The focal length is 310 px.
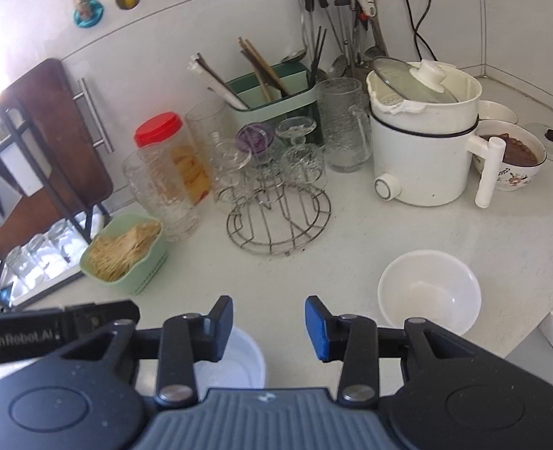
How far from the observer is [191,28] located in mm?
471

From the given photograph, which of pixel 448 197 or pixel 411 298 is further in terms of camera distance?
pixel 448 197

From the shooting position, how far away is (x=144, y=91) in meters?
0.506

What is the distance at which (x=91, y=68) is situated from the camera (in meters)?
0.439

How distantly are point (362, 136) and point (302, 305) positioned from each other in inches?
10.59

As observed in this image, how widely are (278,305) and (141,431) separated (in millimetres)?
353

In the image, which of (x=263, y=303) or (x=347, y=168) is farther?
(x=347, y=168)

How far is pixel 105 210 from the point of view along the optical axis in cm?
61.7

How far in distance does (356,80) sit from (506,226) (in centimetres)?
33.8

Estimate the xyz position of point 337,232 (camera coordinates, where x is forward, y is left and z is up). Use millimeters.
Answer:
(455, -90, -11)

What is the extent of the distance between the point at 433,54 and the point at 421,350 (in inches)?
33.77

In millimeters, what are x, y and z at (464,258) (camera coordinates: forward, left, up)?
(367, -257, -45)

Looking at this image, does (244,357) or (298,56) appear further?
(298,56)

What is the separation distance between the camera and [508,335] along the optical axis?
0.902 feet

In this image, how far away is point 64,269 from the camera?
0.512 metres

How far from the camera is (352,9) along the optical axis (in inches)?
17.66

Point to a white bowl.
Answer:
(429, 297)

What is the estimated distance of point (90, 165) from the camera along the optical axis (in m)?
0.492
